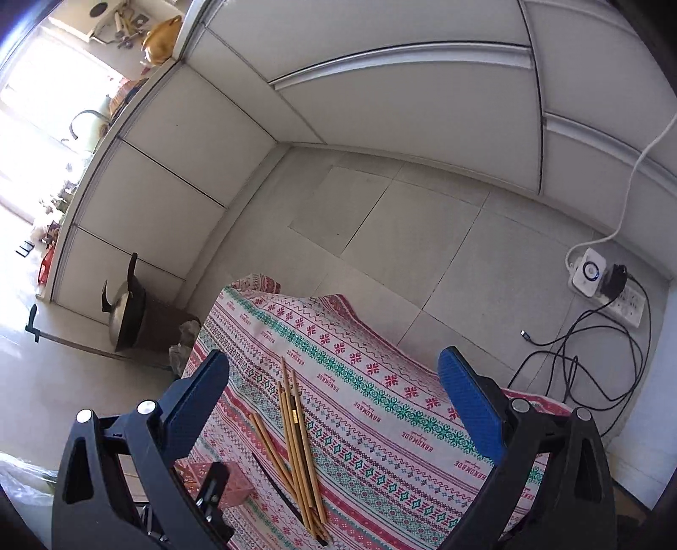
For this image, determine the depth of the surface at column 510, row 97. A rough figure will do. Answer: Roughly 253 mm.
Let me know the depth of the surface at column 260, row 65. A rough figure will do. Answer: Roughly 532 mm.
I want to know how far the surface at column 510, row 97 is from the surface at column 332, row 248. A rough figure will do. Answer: Roughly 620 mm.
